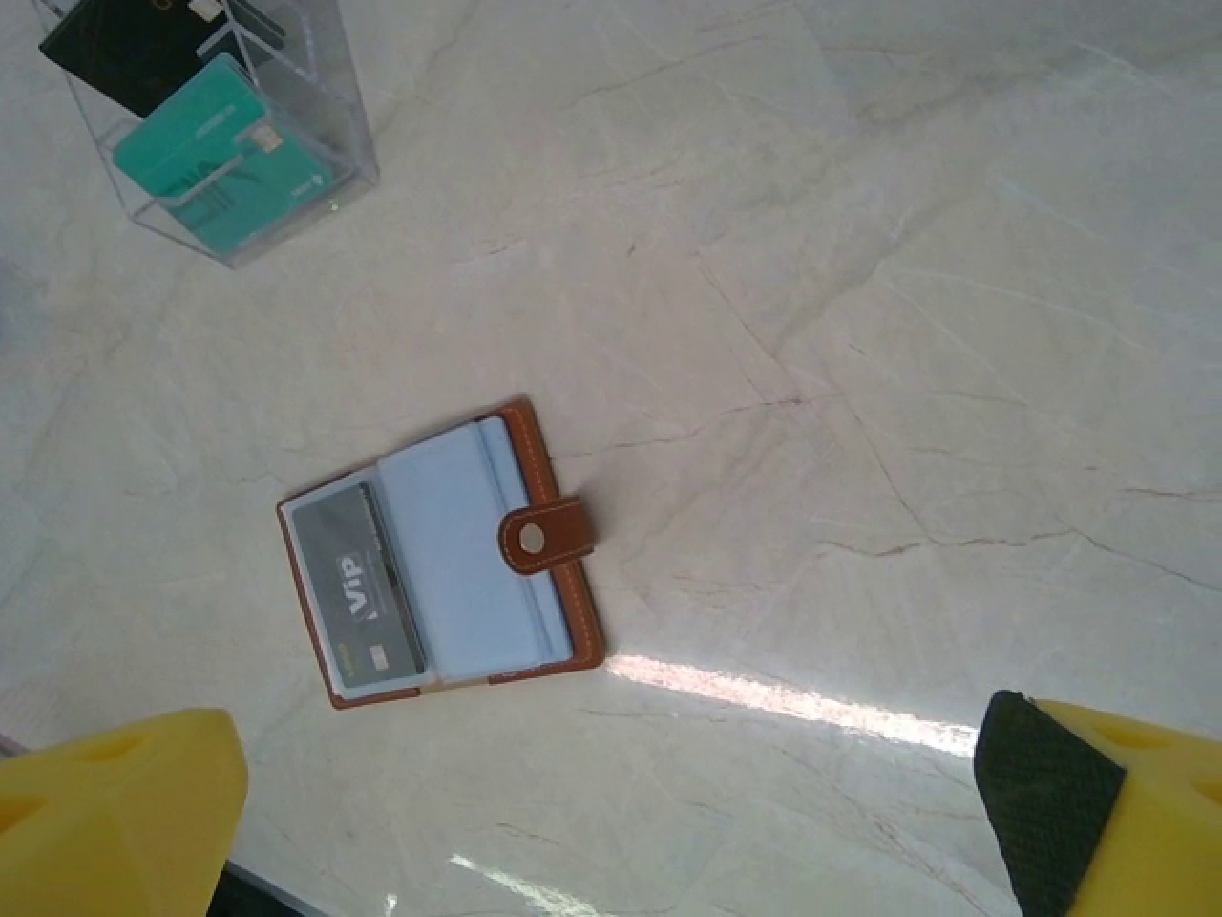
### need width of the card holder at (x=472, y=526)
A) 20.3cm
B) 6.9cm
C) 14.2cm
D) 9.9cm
D) 9.9cm

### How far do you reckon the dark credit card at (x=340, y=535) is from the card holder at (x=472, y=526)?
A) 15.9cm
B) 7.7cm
B) 7.7cm

